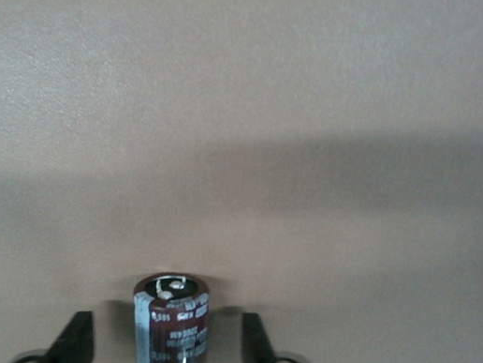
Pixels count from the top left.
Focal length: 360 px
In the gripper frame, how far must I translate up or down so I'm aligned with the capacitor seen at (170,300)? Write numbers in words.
up three centimetres
